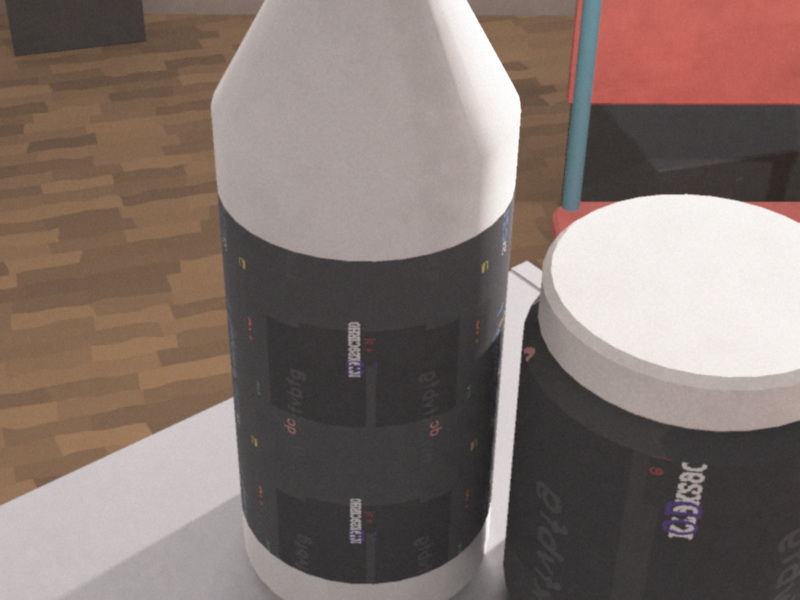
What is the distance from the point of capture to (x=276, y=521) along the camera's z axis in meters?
0.346

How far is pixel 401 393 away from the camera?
0.311 meters

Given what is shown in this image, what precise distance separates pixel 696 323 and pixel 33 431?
7.306 feet

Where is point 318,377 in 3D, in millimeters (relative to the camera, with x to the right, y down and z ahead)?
(-18, 17, 309)

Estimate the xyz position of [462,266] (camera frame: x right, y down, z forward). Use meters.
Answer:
(0.014, -0.007, 0.298)

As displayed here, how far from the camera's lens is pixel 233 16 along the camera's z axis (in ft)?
12.263

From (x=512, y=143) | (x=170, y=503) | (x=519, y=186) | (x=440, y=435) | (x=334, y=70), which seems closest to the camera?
(x=334, y=70)

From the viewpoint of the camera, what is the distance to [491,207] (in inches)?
11.66

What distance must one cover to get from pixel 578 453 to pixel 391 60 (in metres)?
0.096

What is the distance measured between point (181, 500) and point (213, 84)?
3.117 m

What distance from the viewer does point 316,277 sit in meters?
0.292

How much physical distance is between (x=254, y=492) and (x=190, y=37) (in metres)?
3.407

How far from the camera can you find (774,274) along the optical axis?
308mm

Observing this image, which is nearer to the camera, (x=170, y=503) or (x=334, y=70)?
(x=334, y=70)

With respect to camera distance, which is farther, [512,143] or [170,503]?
[170,503]

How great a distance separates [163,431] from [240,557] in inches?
2.71

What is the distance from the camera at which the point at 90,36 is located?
3.552m

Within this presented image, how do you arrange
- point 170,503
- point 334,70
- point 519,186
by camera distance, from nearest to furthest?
point 334,70
point 170,503
point 519,186

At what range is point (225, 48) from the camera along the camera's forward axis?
3.583 meters

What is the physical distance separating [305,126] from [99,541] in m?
0.158

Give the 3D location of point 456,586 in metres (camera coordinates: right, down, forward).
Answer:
(0.015, 0.076, 0.363)

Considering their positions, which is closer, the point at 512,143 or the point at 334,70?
the point at 334,70

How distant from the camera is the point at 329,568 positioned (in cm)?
34.6
